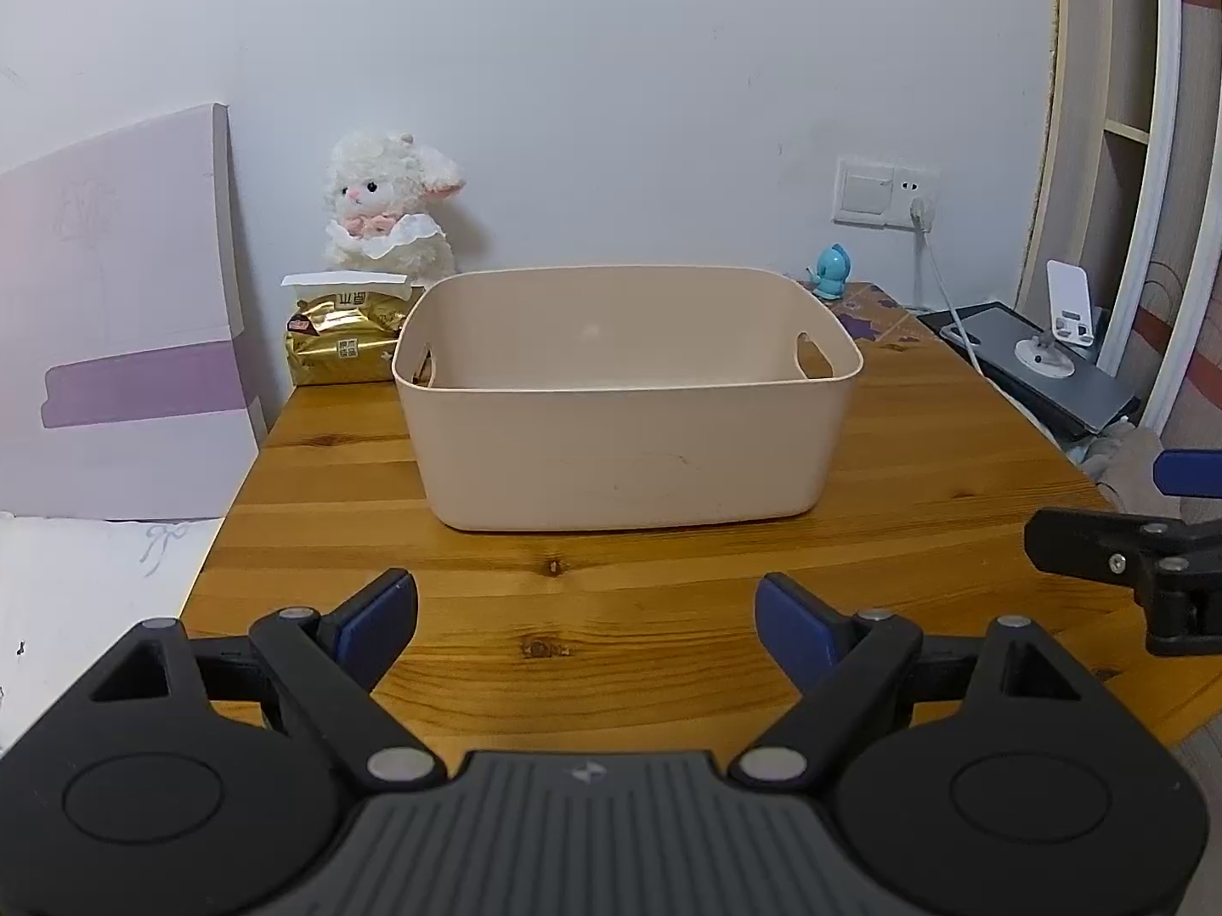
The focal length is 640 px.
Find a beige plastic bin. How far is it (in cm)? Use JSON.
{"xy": [613, 397], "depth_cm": 33.8}
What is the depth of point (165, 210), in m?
0.616
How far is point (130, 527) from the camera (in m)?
0.755
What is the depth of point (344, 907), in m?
0.038
